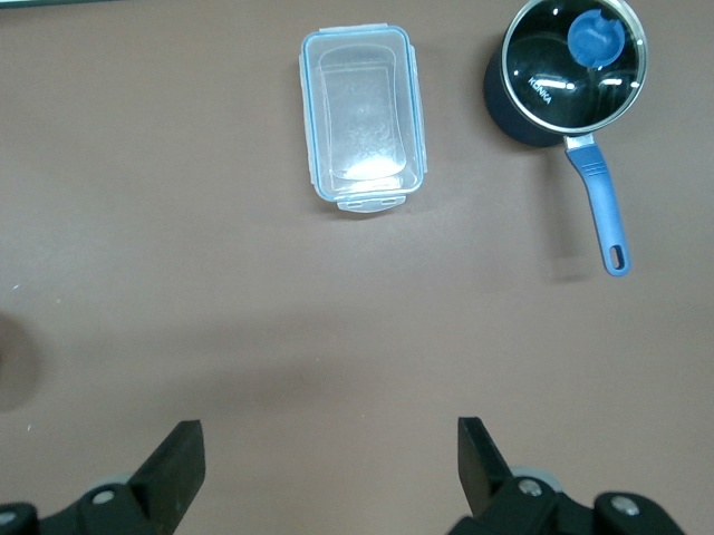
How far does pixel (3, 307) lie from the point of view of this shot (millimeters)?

584

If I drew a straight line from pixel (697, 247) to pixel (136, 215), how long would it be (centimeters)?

77.7

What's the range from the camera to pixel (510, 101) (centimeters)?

52.5

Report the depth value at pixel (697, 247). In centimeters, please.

59.8

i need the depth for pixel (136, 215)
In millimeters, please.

583

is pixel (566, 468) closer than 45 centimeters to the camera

No

